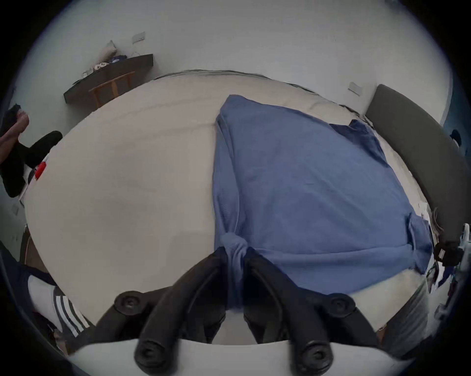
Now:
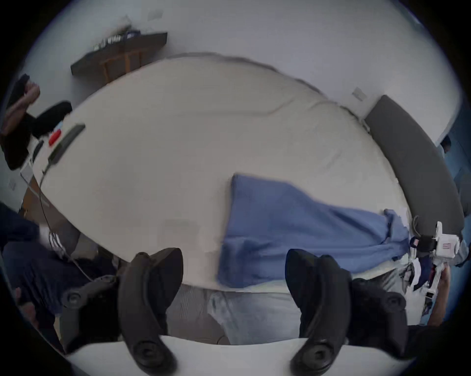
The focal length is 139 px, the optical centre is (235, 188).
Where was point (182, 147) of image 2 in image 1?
[138, 178]
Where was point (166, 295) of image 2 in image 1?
on the gripper
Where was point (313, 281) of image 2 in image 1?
on the gripper
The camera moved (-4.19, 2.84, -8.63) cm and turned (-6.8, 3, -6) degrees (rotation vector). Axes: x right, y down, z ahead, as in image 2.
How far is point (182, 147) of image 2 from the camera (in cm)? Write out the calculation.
Same point in image 1: (138, 178)
Lens distortion: too large to triangulate
Depth ≈ 24.2 cm
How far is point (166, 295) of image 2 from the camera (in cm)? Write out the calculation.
Same point in image 1: it moves with the camera, so can't triangulate
Depth ≈ 6.2 cm
